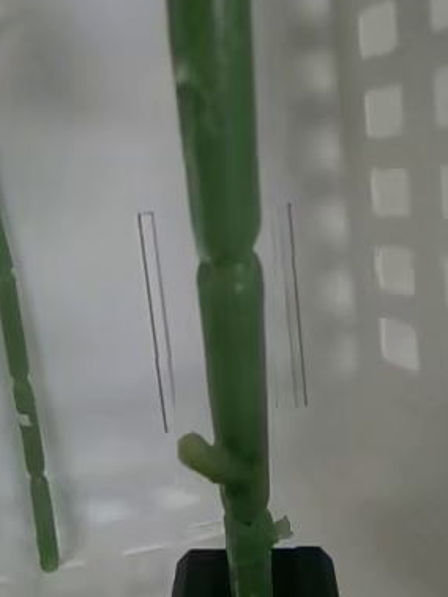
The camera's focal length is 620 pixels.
**please estimate depth for the spot at pixel (444, 16)
Answer in millimetres. Leave out the unit.**
154

**Less than 500 millimetres from the camera: is that where the spot at pixel (314, 490) is? Answer yes or no.**
Yes.

**Check if the spot at pixel (264, 125) is closer to camera than the spot at pixel (437, 133). Answer yes or no.**
No.

